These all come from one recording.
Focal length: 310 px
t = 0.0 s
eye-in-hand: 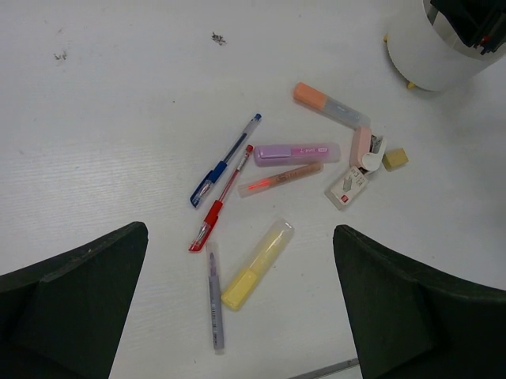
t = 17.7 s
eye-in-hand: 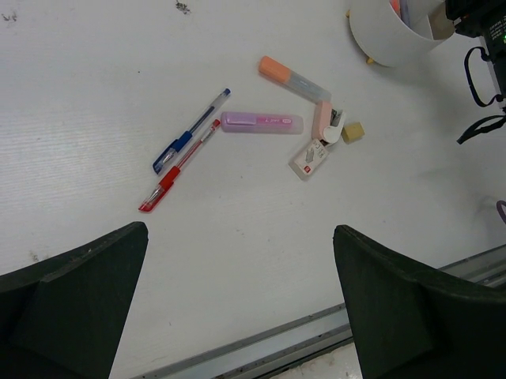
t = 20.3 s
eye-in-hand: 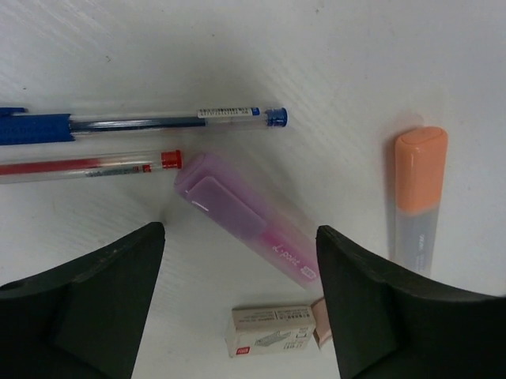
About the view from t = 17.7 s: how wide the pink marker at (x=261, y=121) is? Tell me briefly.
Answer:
I'd say 2.5 centimeters.
